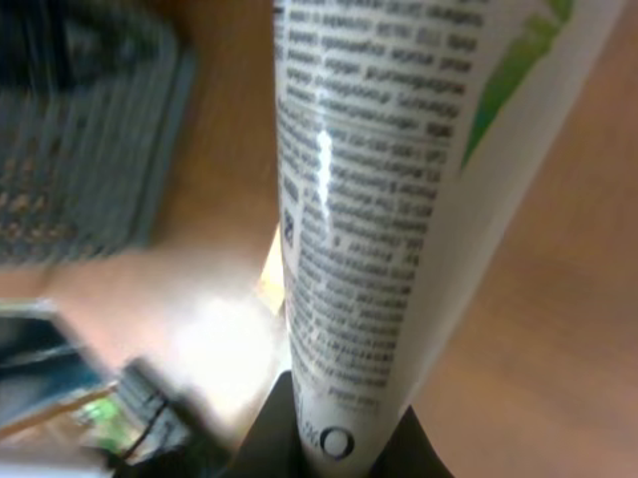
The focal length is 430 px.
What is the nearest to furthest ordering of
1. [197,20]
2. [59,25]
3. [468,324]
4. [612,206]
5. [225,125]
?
1. [59,25]
2. [612,206]
3. [468,324]
4. [225,125]
5. [197,20]

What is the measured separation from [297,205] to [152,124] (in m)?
0.61

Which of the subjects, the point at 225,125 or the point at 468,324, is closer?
the point at 468,324

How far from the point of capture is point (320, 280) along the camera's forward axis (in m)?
0.06

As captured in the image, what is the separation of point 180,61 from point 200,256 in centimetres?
27.7

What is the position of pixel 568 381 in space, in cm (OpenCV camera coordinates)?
(19.9, 11.4, 33.7)

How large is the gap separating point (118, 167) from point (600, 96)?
0.56m

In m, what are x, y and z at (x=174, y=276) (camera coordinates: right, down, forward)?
(-0.209, 0.055, 0.632)

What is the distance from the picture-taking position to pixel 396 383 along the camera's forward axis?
0.07 metres

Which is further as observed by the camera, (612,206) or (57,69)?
(612,206)

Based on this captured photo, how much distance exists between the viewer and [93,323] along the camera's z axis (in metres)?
0.75

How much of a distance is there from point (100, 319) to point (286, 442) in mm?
773

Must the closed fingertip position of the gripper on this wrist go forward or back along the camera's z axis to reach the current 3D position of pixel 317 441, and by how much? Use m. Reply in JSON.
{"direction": "back", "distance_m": 0.024}

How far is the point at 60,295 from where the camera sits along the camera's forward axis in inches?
32.53

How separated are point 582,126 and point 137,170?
0.54 metres

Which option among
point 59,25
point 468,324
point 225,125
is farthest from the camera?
point 225,125

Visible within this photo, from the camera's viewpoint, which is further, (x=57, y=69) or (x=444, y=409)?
(x=444, y=409)

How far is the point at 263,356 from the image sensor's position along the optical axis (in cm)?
52.3

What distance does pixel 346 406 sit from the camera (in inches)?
2.68

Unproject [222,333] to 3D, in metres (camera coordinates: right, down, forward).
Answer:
(-0.125, 0.124, 0.567)

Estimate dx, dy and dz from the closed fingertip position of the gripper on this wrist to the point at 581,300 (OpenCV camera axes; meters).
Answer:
(0.207, 0.015, 0.241)

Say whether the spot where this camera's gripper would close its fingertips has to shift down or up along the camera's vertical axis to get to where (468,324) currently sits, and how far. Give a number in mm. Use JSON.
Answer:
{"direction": "down", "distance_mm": 43}

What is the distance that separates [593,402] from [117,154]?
594 mm

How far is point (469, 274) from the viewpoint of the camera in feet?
0.20

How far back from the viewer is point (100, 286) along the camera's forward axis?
2.454 ft

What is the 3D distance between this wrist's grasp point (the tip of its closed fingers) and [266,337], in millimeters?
442

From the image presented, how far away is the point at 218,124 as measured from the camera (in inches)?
23.78
